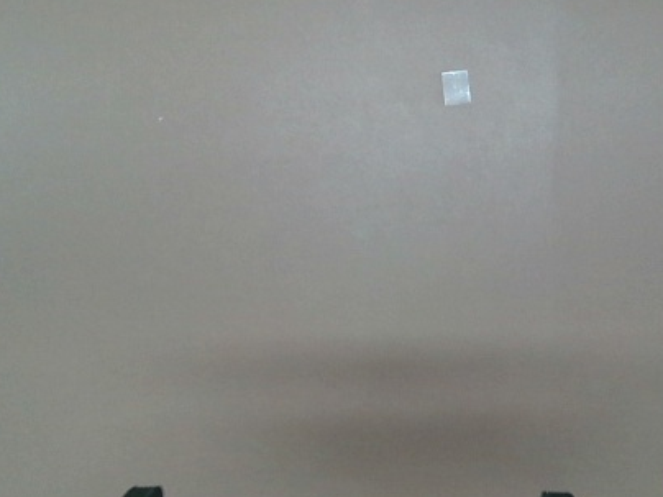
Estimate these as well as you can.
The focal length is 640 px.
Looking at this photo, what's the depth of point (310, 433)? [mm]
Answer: 620 mm.
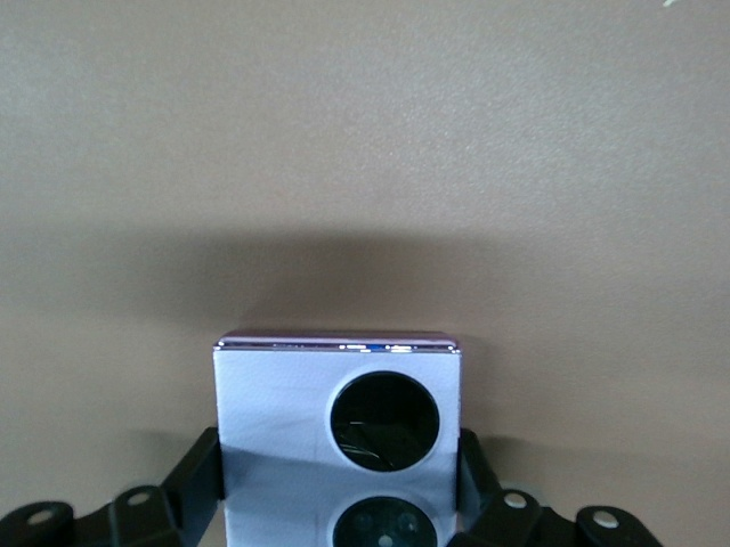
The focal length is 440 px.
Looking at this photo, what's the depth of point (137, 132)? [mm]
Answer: 133 mm.
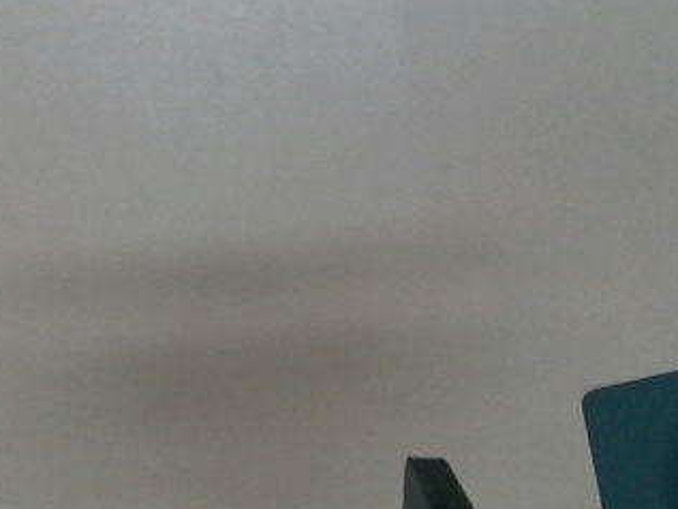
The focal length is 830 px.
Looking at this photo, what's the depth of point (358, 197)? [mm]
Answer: 599 mm.
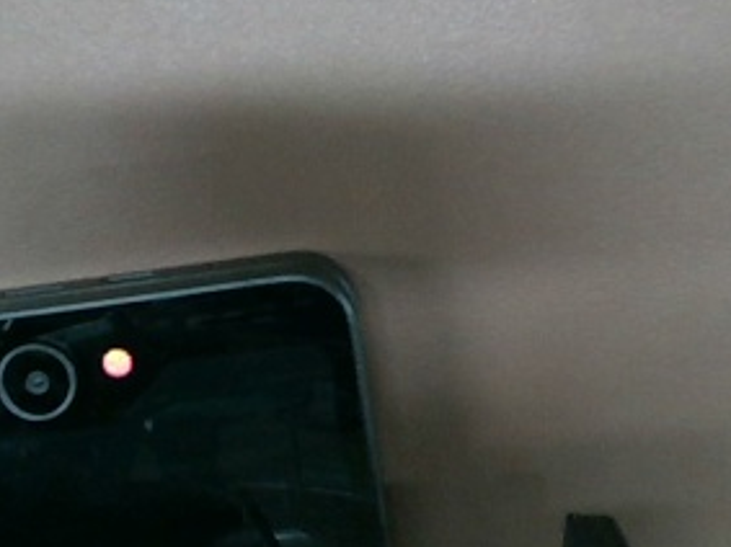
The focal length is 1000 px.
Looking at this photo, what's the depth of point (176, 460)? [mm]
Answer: 146 mm.
